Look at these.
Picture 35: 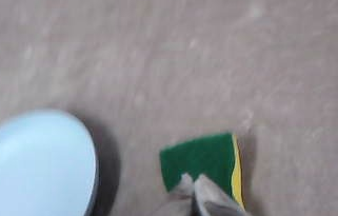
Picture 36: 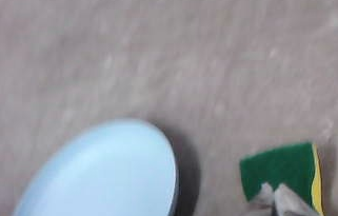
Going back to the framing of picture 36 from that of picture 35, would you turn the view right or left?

Left.

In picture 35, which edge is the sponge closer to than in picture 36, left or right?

Left.

